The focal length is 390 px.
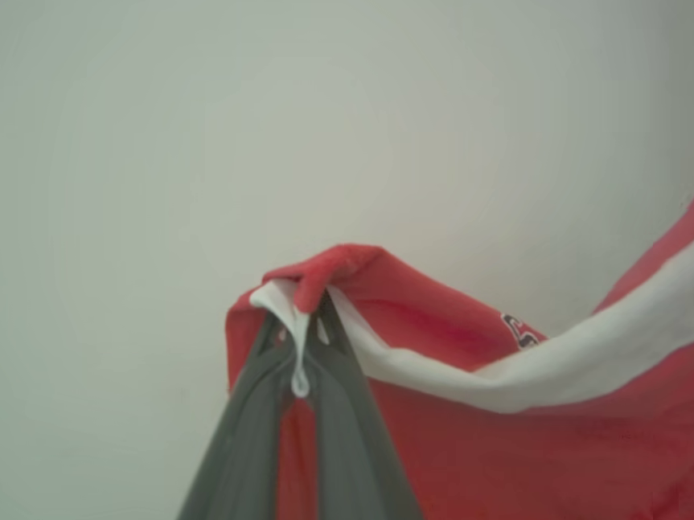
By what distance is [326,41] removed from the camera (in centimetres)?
28.2

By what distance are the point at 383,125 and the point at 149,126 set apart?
19.9 centimetres

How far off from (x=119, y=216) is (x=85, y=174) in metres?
0.030

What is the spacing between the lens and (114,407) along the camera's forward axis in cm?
22.3

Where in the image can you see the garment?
(582, 427)

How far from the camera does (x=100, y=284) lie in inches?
8.52

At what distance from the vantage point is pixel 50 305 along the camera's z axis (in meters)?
0.203

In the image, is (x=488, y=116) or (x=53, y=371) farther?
(x=488, y=116)

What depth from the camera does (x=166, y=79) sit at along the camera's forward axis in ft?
0.750

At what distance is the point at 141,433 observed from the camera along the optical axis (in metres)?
0.231

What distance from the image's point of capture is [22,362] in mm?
198

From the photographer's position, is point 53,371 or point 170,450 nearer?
point 53,371

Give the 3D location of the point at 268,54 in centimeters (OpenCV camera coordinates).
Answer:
(-5.2, -13.5, 26.0)

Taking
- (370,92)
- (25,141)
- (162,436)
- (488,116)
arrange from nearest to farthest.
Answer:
(25,141), (162,436), (370,92), (488,116)

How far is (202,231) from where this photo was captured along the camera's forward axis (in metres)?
0.244

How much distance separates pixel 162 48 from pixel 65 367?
0.655 ft

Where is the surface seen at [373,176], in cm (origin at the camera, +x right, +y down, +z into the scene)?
(2.2, -7.2, 34.9)

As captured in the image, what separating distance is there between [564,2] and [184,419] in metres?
0.474
